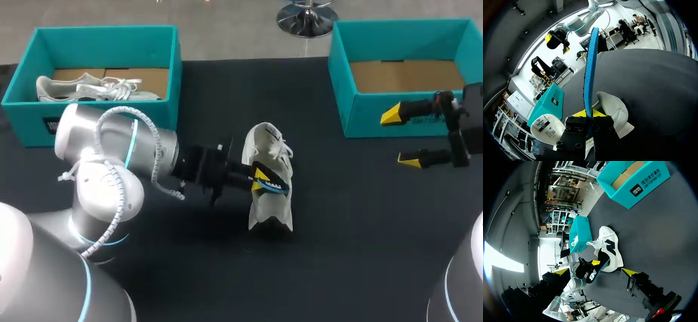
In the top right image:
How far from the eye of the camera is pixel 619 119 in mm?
97

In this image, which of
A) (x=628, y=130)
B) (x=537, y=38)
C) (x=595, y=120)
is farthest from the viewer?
(x=537, y=38)

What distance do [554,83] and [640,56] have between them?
70.6 centimetres

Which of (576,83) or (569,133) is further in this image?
(576,83)

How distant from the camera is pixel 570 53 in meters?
2.778

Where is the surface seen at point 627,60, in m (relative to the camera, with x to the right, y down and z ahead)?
(0.221, -0.129, 0.358)

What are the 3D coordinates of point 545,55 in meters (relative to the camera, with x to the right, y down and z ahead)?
(-1.901, -1.173, 2.485)

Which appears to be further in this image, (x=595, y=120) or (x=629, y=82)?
(x=629, y=82)

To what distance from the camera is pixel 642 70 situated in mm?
235

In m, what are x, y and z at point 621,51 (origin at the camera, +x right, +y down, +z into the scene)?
(0.261, -0.254, 0.506)

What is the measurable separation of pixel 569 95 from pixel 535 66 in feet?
7.035

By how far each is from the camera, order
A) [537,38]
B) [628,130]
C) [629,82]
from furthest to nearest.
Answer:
1. [537,38]
2. [629,82]
3. [628,130]

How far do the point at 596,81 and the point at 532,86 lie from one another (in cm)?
365.4

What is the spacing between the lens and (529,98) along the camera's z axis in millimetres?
2331

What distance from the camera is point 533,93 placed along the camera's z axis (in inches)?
104.57

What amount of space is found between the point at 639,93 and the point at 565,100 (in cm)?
48.6

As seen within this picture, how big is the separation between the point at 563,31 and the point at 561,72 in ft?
7.882

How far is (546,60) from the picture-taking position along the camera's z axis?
257.2 centimetres

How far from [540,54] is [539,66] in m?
0.595

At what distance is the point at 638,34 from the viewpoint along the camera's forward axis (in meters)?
2.512

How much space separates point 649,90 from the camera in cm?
16.0

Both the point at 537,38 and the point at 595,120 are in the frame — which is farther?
the point at 537,38

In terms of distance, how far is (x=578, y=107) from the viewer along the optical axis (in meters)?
0.338
